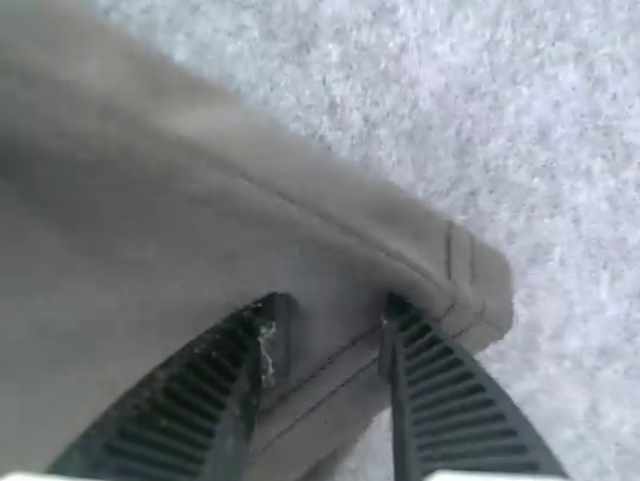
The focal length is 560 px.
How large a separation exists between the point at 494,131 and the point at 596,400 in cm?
10.5

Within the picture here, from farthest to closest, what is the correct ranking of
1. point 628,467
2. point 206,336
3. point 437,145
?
point 628,467
point 437,145
point 206,336

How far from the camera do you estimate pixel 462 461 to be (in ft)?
0.28

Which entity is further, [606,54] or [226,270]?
[606,54]

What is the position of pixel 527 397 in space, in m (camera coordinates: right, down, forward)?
(0.069, 0.052, 0.192)

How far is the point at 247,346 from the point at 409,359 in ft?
0.11

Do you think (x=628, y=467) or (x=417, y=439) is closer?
(x=417, y=439)

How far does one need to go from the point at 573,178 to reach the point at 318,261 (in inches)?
3.59

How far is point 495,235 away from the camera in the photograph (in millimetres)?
174

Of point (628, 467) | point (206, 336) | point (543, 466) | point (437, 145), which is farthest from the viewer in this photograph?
point (628, 467)

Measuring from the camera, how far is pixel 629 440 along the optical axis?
21.3cm

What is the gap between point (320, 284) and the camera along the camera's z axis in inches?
5.60

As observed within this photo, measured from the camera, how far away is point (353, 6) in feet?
0.49

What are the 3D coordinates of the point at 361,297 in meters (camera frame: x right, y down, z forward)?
(0.010, 0.015, 0.145)

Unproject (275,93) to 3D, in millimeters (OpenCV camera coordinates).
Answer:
(-12, -38, 145)

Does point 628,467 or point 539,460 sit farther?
point 628,467

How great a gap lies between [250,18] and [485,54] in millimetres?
69

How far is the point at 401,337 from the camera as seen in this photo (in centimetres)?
11.8

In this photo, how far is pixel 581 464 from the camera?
0.21 metres

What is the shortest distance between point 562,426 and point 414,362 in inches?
4.69

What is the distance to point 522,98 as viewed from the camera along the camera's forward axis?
0.548ft

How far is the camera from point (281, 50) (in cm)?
14.4
